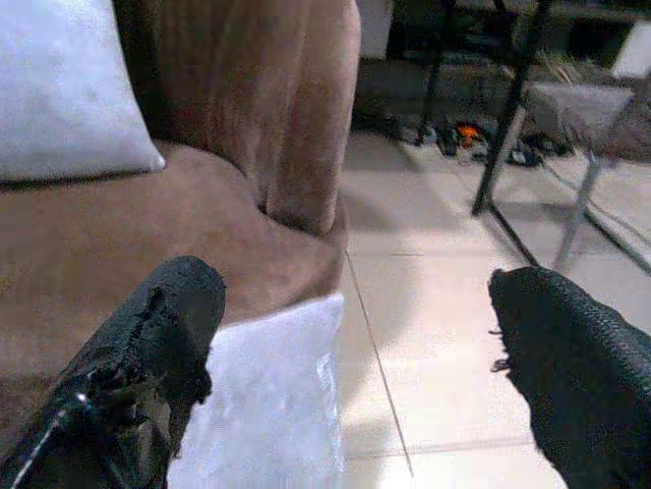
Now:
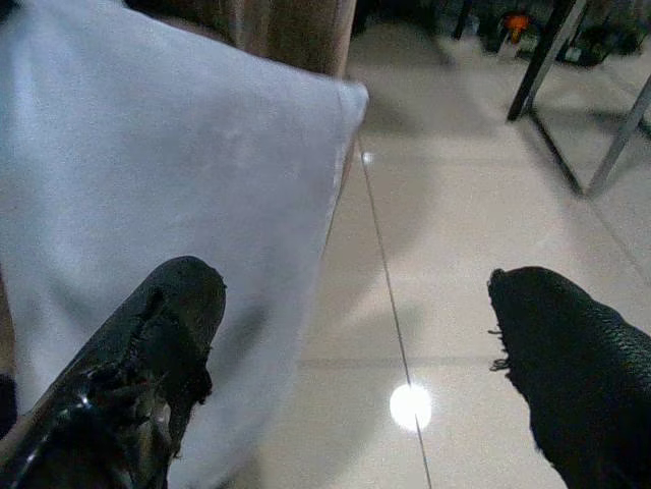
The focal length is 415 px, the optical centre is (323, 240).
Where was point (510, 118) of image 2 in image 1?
[474, 213]
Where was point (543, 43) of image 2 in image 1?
[494, 146]
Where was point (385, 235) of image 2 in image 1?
[373, 325]
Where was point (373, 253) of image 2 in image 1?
[365, 342]
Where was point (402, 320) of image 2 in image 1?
[398, 408]
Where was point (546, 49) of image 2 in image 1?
[496, 152]
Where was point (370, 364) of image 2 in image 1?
[372, 454]
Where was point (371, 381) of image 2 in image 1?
[375, 472]
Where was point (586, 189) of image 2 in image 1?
hidden
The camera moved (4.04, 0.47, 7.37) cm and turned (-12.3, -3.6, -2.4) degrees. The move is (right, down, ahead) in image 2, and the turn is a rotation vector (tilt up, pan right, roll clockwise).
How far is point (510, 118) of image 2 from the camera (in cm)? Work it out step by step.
Match in image 1: (474, 213)
Lens distortion: small
Corrected for the turn = (474, 213) rotated by (12.3, 3.6, 2.4) degrees = (514, 126)
Parallax in y = 126 - 118 = 8 px, too small to triangulate
Depth by eye ≈ 125.7 cm
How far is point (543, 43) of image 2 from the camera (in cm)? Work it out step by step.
Match in image 1: (494, 146)
Lens distortion: small
Corrected for the turn = (494, 146) rotated by (12.3, 3.6, 2.4) degrees = (546, 50)
Parallax in y = 50 - 43 = 7 px, too small to triangulate
Depth by eye ≈ 110.6 cm
